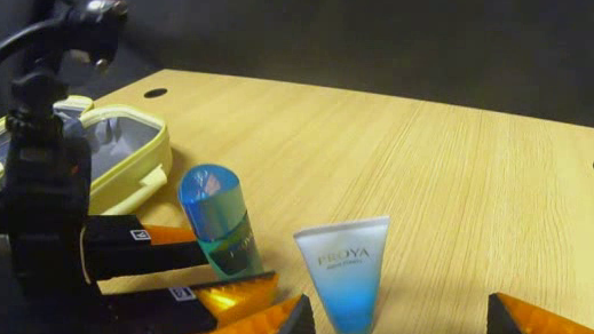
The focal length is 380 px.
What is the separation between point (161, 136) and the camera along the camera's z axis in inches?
15.77

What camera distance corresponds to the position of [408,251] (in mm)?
304

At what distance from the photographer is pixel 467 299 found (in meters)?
0.249

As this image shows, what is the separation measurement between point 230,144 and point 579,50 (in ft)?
1.657

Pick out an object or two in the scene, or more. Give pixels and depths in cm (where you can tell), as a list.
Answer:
- table [531,235]: 29.0 cm
- tube [345,275]
- suitcase [126,145]: 49.8 cm
- bottle [219,223]: 20.8 cm

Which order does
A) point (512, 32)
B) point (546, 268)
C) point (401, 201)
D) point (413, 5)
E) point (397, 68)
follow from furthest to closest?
point (397, 68) > point (413, 5) > point (512, 32) > point (401, 201) > point (546, 268)

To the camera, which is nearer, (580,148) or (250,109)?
(580,148)

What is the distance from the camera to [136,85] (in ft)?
2.514

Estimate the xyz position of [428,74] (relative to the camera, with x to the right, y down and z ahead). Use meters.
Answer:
(0.196, -0.160, 0.518)

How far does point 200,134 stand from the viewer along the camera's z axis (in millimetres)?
536

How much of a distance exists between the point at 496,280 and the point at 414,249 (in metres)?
0.078

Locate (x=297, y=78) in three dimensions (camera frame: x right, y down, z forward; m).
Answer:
(-0.004, -0.179, 0.648)

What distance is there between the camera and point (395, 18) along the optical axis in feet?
1.567

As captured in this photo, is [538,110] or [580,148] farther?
[538,110]

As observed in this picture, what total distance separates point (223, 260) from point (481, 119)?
0.435m

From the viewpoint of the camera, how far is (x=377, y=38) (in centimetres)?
51.6

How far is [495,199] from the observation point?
34.0cm

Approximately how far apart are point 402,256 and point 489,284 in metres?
0.080
